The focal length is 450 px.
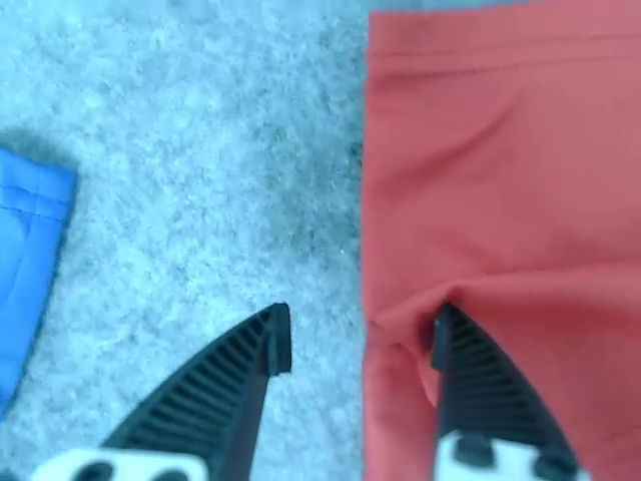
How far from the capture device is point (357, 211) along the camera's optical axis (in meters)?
0.143

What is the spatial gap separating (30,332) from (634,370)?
0.189 metres

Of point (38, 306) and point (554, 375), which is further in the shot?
point (38, 306)

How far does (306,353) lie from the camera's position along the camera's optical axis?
151mm

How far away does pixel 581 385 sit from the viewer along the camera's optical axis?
0.418 feet

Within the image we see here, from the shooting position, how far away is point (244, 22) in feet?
0.462

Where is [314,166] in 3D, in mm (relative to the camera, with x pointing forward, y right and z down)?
(143, -1, -24)

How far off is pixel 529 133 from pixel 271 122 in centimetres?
7.8

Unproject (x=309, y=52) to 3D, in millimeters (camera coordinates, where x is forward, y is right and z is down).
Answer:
(140, -3, -58)

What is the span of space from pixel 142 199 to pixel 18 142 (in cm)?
4.8

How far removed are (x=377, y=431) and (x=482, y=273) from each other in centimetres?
5.7

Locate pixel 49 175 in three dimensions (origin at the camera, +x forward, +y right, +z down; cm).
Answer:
(14.8, -8.8, -2.2)

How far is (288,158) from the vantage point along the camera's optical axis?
14.4cm

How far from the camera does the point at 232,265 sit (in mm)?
151

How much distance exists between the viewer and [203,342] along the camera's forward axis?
15.5 cm

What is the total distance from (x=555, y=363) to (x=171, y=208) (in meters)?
0.127

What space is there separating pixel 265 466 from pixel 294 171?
102mm

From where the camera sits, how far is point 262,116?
144 millimetres

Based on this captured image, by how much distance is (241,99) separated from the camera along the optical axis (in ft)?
0.472
